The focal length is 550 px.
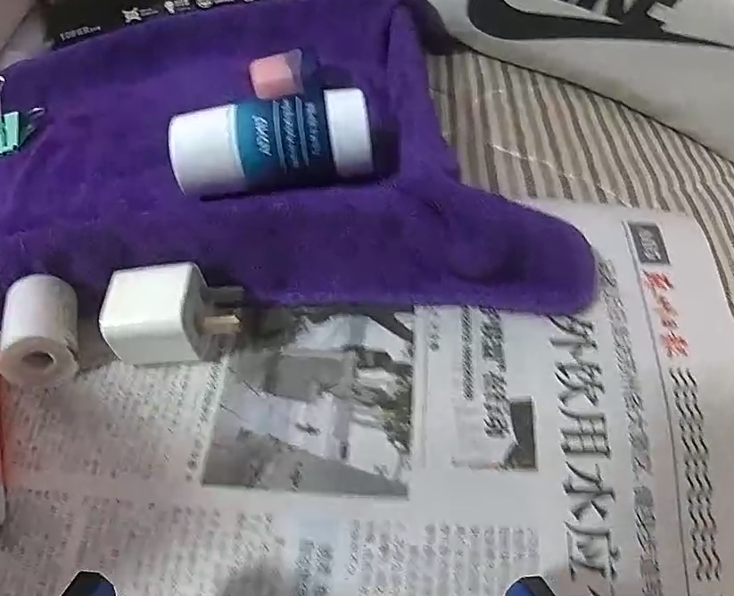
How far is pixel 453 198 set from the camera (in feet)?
0.52

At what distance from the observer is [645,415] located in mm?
150

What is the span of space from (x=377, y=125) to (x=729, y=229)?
0.547 ft

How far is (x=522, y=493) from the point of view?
0.14m

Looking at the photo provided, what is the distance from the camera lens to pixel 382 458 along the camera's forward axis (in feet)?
0.49

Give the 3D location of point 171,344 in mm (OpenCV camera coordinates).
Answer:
(-61, 13, 163)

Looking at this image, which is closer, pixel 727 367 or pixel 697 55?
pixel 727 367

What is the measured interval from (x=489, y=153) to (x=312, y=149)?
87mm

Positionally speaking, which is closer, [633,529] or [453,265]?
[633,529]

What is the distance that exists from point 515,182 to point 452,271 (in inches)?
3.09

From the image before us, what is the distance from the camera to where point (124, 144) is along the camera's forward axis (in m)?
0.26

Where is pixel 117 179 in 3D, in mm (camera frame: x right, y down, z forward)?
(-116, -62, 242)

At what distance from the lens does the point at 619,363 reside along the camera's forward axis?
16.2 cm

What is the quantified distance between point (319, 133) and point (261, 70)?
0.319ft

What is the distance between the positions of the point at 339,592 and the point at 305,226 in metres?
0.10

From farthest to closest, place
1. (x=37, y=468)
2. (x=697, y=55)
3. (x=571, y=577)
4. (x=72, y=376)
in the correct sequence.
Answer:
1. (x=697, y=55)
2. (x=72, y=376)
3. (x=37, y=468)
4. (x=571, y=577)

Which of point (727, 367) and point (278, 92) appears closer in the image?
point (727, 367)

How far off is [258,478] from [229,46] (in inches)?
10.52

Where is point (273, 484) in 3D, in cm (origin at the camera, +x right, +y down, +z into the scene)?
(-2.6, 5.2, 14.6)

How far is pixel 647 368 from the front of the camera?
0.524ft

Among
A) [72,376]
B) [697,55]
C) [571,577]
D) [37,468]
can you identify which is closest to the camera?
[571,577]

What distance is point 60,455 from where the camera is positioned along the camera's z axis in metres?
0.15

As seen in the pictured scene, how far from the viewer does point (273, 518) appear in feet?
0.45
